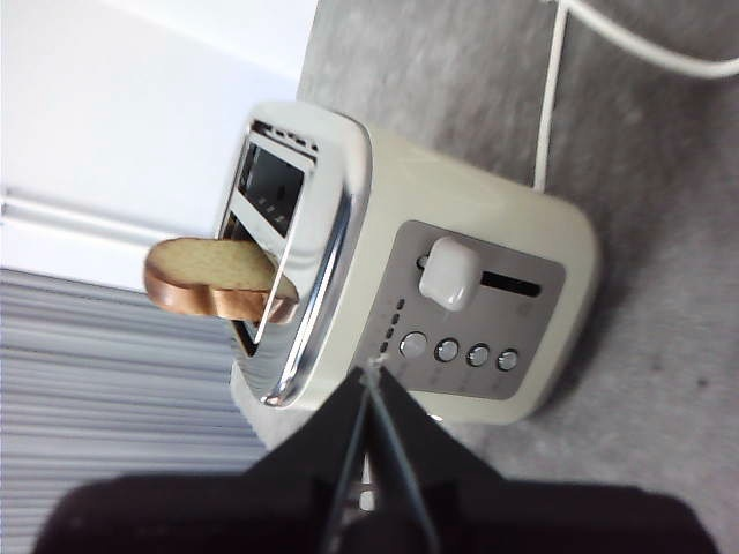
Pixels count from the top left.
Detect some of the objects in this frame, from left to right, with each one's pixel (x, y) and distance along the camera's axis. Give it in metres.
1. bread slice: [231, 279]; 0.306 m
2. cream toaster: [472, 287]; 0.218 m

